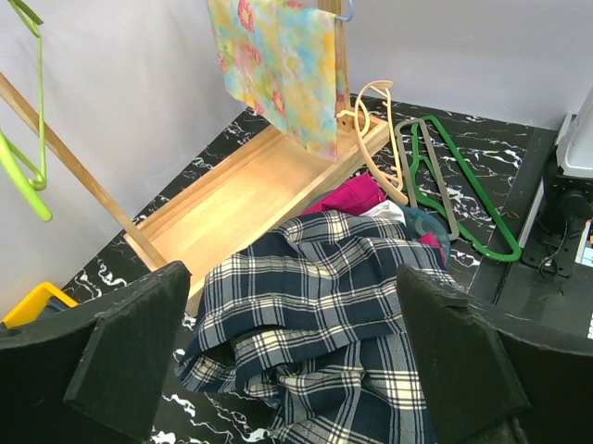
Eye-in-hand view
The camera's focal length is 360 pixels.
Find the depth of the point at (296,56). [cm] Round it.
Approximately 51 centimetres
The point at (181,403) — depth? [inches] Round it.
Approximately 22 inches
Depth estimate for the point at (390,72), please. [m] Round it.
Approximately 0.92 metres
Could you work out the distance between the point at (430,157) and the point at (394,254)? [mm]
Approximately 373 millimetres
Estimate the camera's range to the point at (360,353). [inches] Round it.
Approximately 16 inches
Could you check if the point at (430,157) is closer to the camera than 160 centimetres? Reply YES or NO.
YES
